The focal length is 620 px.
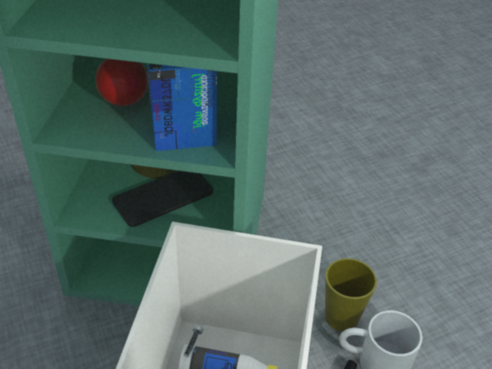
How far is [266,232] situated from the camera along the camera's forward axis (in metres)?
1.108

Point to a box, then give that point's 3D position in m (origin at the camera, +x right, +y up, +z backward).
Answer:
(183, 106), at (-0.075, 0.093, -0.734)

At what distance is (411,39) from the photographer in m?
1.636

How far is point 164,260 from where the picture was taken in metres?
0.786

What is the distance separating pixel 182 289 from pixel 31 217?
14.74 inches

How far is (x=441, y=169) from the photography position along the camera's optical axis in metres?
1.252

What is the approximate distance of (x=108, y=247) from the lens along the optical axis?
41.34 inches

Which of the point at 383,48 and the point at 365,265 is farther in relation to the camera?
the point at 383,48

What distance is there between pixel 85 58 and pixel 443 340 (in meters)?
0.696

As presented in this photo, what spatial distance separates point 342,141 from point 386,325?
1.627ft

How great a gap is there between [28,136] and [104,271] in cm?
32.0

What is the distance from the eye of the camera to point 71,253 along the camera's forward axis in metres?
0.962

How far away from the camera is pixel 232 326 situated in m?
0.945

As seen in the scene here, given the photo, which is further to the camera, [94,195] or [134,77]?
[94,195]

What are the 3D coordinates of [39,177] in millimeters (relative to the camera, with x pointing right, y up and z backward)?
(-274, 9, -816)

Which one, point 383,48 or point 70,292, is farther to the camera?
point 383,48

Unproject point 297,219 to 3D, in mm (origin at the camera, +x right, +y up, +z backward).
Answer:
(96, -64, -1135)

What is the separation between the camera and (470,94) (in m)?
1.454

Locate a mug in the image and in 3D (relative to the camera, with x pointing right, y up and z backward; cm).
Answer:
[390, 337], at (21.9, -23.3, -93.5)
